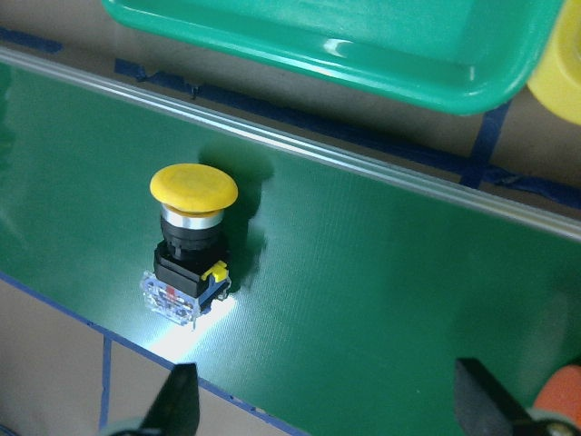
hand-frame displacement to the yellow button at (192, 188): 5.7 cm left, 6.7 cm up and 4.0 cm forward
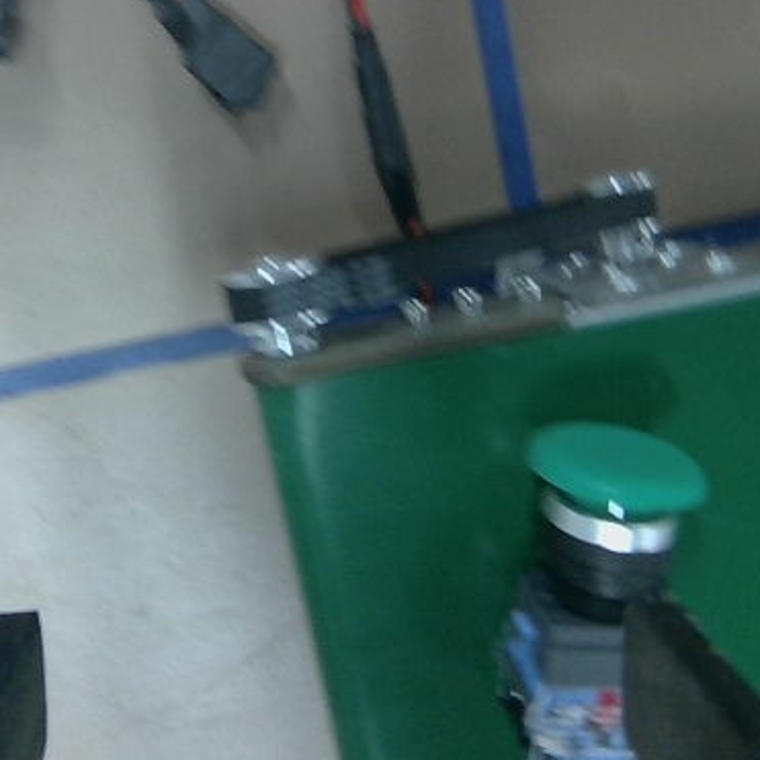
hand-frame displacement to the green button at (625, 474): 7.6 cm right, 0.6 cm up and 6.8 cm forward
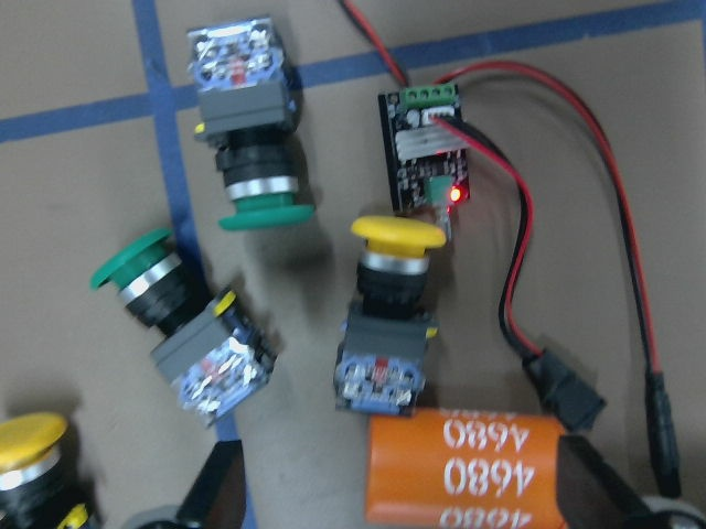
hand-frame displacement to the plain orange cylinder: 2.2 cm right, 2.4 cm down and 3.5 cm forward
